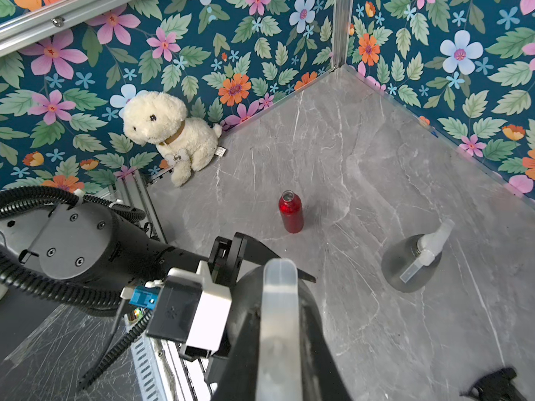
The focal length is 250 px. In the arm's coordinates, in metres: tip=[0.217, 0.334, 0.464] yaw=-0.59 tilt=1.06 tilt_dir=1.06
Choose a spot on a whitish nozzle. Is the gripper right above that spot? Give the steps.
Whitish nozzle: at (278, 311)
Going straight down, the gripper lands at: (273, 323)
Error right in the image ≈ 0.004 m
Error up in the image ≈ 0.001 m
Image right, in the arm's axes = (cos(yaw), sin(yaw)) = (cos(-0.59), sin(-0.59)) = (0.831, -0.556)
Image up, in the arm's axes = (-sin(yaw), cos(yaw)) = (0.556, 0.831)
Move = error right · image right + error up · image up = 0.004 · (0.831, -0.556) + 0.001 · (0.556, 0.831) = (0.004, -0.001) m
New position = tip + move = (0.217, 0.334) + (0.004, -0.001) = (0.221, 0.333) m
Distance to move = √(0.004² + (-0.001)²) = 0.004 m
Lined up (within 0.02 m)? 0.004 < 0.02, so yes
